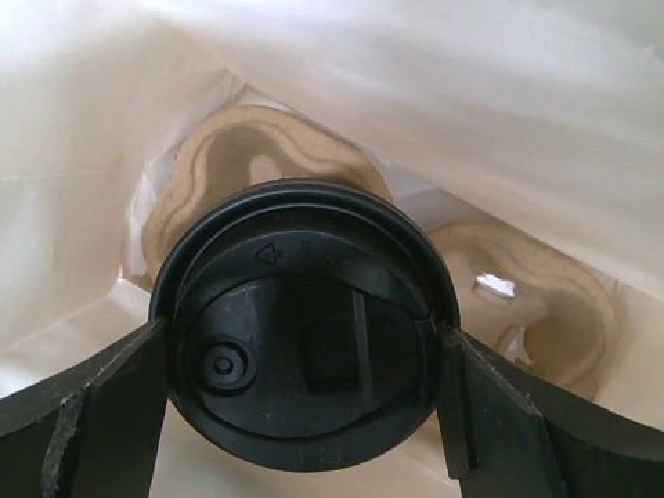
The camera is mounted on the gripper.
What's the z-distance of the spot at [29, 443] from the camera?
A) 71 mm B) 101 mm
A) 71 mm

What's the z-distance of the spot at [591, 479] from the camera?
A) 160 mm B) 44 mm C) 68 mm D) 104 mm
C) 68 mm

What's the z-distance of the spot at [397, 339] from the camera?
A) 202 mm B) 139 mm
B) 139 mm

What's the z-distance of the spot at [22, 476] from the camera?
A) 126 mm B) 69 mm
B) 69 mm

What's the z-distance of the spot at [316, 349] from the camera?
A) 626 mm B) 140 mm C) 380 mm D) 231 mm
B) 140 mm

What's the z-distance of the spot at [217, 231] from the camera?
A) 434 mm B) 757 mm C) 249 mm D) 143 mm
D) 143 mm

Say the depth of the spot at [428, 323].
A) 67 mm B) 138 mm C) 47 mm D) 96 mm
B) 138 mm

